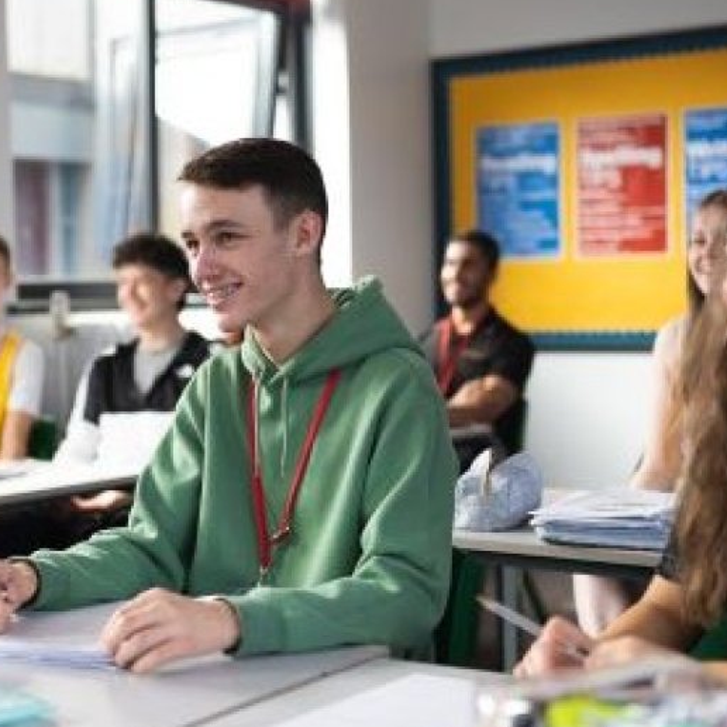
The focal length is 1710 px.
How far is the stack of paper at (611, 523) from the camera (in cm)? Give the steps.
Opposite edges: (534, 513), (671, 522)
Physical size ≈ 24.0 cm
Apparent size = √((671 − 534)² + (522 − 513)²) = 137 px
Distance = focal length × physical size / apparent size = 1710 × 24.0 / 137 = 299.6 cm
